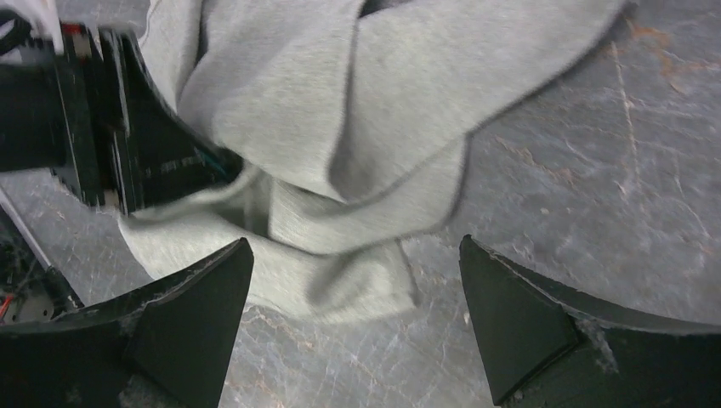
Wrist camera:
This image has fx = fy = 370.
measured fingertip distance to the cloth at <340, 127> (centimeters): 11
